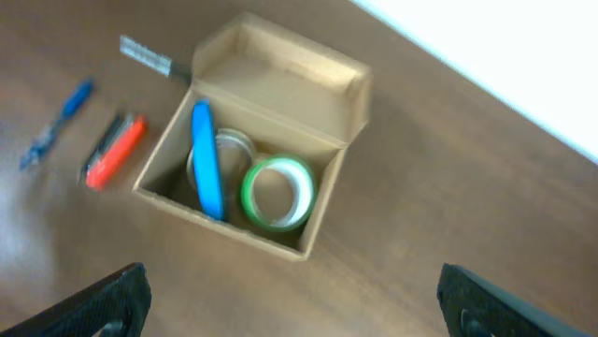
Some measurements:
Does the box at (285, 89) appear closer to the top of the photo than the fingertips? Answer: Yes.
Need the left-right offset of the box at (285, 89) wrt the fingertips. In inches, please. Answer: Left: 0.7 in.
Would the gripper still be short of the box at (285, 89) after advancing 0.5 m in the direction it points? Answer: No.
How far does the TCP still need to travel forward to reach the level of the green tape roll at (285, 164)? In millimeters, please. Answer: 277 mm.
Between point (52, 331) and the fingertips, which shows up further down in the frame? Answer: Point (52, 331).
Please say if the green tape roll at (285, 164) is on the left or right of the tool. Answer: Left.
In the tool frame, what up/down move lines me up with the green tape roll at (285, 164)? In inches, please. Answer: Down: 3.3 in.
